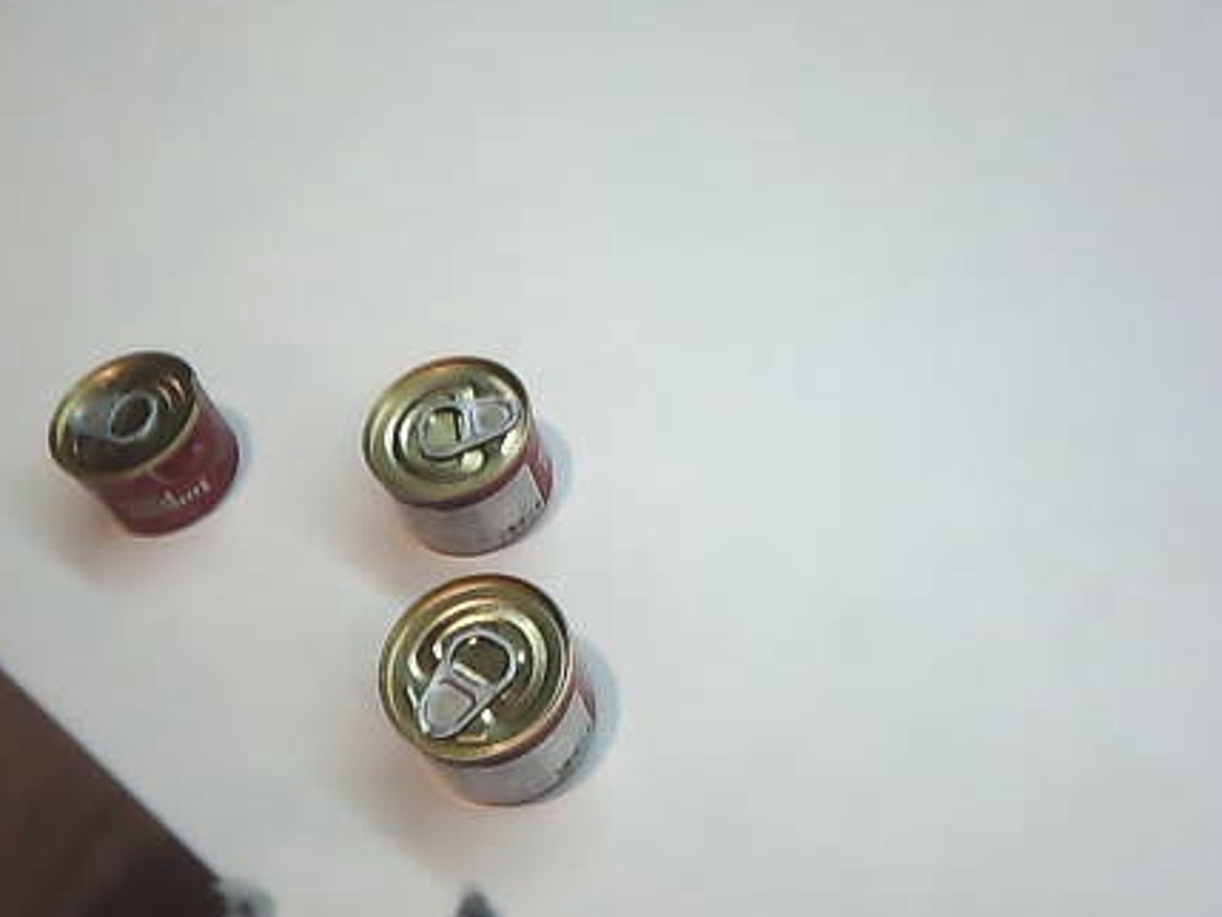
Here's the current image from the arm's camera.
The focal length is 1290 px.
More than 13cm wide: is that true of the can seen at (143, 439)? True or false? False.
Let me check the distance from the white platform seen at (878, 112) to the can seen at (143, 439). ~29.3cm.
